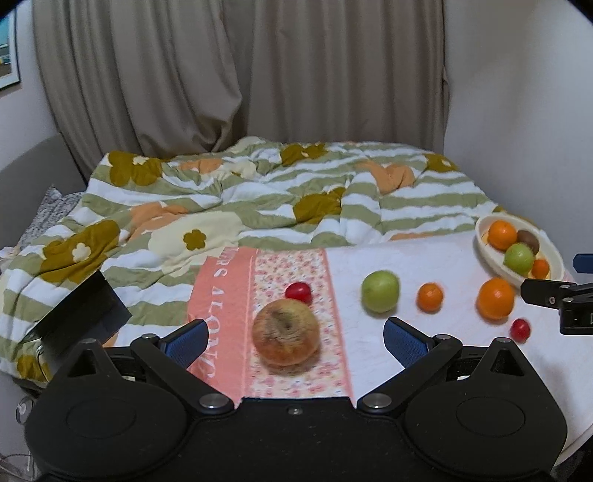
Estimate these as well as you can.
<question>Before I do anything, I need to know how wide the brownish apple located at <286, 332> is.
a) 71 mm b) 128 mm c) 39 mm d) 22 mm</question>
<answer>a)</answer>
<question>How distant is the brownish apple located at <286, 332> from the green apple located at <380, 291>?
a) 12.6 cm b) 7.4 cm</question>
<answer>a)</answer>
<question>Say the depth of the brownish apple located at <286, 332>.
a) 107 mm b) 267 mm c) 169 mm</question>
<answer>b)</answer>
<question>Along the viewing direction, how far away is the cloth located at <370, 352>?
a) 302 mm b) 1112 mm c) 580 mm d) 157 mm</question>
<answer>a)</answer>
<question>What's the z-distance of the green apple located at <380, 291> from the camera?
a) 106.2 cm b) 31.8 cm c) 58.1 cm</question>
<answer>b)</answer>
